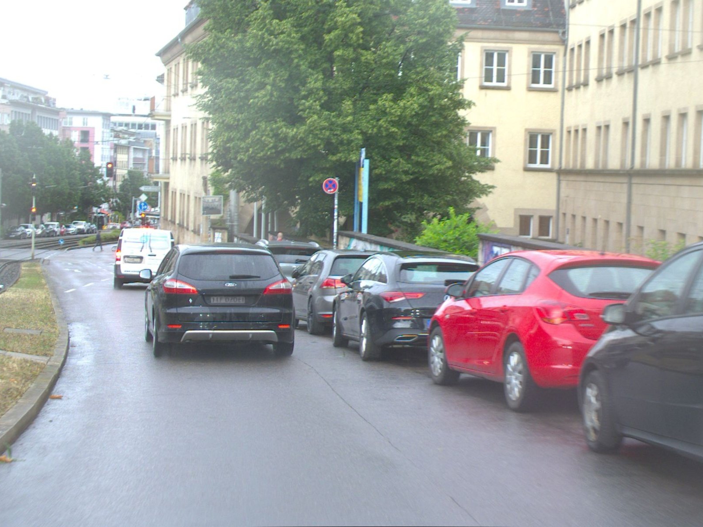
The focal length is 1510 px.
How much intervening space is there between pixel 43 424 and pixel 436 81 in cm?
3568

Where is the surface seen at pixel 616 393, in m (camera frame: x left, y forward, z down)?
(-1.88, 10.68, 0.92)

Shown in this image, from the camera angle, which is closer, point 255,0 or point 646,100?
point 255,0

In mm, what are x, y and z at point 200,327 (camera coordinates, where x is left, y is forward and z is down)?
(1822, 18172, 772)

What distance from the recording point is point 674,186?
168 ft

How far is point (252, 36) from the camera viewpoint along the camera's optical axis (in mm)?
51285

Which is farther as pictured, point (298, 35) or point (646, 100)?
point (646, 100)

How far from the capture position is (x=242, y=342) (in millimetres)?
18356

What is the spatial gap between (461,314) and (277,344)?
3451 mm

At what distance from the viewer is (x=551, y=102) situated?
7256 cm

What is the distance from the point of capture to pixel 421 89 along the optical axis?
153 ft

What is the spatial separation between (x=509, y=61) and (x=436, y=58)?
84.2ft

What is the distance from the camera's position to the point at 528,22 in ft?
236

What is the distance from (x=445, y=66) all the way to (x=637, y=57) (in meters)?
13.6

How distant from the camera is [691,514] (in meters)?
8.49

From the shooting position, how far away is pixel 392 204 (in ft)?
153

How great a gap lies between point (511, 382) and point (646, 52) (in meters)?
45.4

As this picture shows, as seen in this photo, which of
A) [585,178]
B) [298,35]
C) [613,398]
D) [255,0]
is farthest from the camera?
[585,178]

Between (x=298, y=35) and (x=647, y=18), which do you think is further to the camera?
(x=647, y=18)

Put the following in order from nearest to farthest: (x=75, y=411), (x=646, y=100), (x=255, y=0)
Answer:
(x=75, y=411) → (x=255, y=0) → (x=646, y=100)

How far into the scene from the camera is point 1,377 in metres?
14.6

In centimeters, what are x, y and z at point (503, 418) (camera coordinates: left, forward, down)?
(-135, 1335, 137)

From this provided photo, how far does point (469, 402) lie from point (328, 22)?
34.0 meters
